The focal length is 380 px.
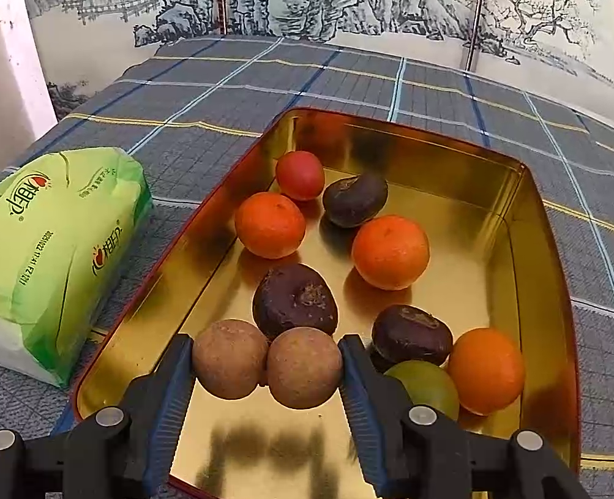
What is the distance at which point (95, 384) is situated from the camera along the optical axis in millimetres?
112

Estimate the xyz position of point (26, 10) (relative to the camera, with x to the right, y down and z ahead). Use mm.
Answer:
(-643, -573, 569)

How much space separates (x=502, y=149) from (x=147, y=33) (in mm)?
705

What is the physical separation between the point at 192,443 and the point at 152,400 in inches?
3.10

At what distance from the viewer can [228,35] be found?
59.6cm

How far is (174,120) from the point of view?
341 millimetres

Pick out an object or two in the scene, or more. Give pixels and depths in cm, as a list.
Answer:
- gold-lined tin (551, 273): 16.5 cm

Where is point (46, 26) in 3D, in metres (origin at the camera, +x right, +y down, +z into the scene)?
(-0.590, -0.529, 0.608)

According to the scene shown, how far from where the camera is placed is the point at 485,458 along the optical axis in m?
0.067

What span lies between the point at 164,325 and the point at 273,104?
0.286 metres

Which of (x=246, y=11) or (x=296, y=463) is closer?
(x=296, y=463)

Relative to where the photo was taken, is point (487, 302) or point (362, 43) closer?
point (487, 302)

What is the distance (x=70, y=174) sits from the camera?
175 mm

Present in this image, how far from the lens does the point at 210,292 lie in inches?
7.68

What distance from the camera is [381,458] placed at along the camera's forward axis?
0.223 ft

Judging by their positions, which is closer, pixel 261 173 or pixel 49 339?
pixel 49 339

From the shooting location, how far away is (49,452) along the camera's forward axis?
0.194 feet

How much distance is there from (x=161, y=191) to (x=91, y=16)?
676mm
